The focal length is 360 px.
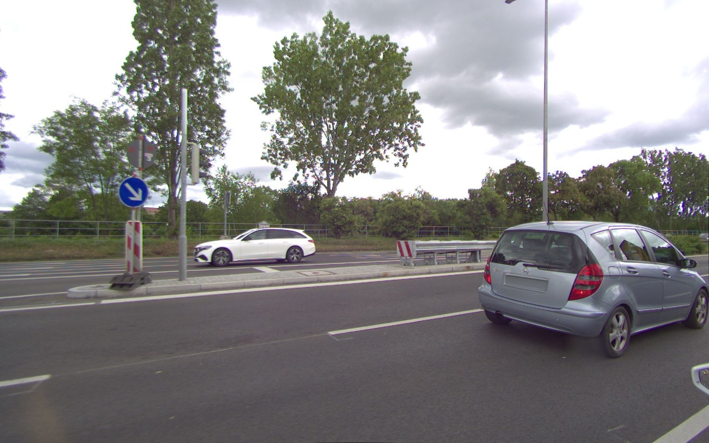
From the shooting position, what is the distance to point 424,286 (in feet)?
27.4

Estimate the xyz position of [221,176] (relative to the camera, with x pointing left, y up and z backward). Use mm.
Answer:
(12968, 4423, -34787)

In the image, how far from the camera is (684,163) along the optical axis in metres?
69.1

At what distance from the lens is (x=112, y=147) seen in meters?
30.3

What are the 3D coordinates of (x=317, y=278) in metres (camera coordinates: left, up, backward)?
(1.00, -1.30, -9.15)

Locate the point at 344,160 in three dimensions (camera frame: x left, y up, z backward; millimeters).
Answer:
(1059, 5200, -30701)

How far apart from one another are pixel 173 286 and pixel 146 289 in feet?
1.65

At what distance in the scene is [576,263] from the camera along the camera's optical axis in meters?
4.07

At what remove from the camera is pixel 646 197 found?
6436cm

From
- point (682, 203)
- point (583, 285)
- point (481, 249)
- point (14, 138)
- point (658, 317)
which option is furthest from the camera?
point (682, 203)

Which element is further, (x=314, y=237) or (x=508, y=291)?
(x=314, y=237)

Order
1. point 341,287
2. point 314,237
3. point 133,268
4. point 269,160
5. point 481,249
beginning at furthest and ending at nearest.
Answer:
1. point 269,160
2. point 314,237
3. point 133,268
4. point 341,287
5. point 481,249

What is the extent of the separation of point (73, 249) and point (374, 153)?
2240cm

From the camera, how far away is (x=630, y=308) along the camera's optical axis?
446 cm

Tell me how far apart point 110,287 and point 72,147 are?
81.1 ft

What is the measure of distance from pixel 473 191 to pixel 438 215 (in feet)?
31.0

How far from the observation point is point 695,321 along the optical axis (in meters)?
5.67

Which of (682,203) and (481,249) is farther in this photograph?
(682,203)

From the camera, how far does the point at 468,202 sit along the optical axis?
40.3 meters

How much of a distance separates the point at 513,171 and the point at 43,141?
51.2 metres

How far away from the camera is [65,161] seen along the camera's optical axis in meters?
25.5

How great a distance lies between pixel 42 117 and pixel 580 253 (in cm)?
3261
